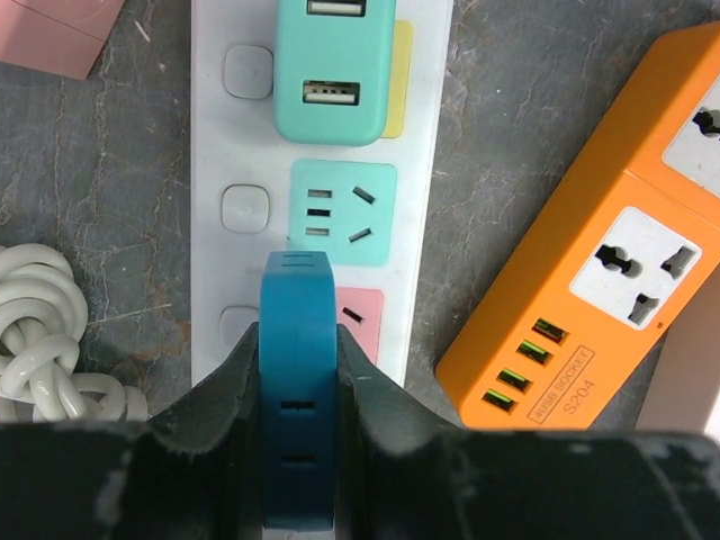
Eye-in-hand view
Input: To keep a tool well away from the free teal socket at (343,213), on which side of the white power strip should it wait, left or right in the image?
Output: left
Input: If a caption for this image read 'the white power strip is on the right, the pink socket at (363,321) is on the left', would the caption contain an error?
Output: yes
